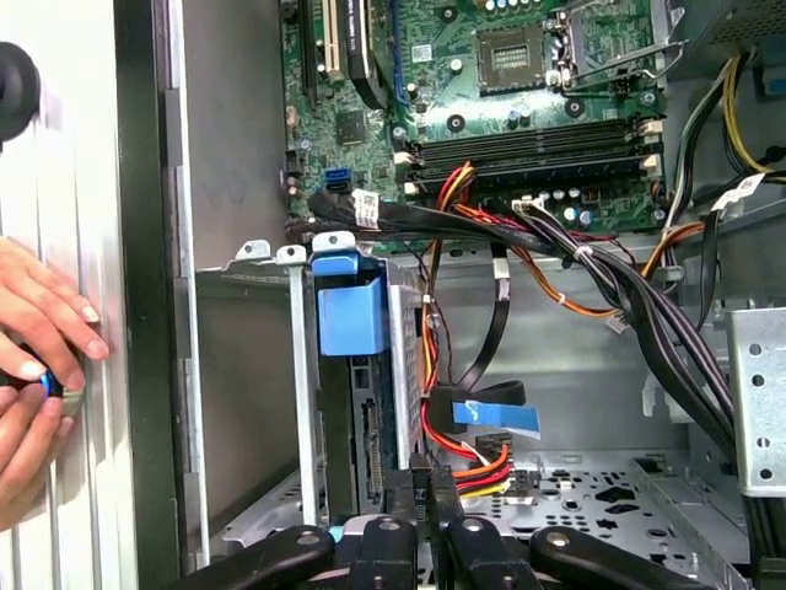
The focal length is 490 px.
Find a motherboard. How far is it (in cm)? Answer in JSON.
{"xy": [536, 91], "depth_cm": 31.1}
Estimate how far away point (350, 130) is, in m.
0.335
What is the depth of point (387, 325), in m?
0.200
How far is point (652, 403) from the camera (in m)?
0.255
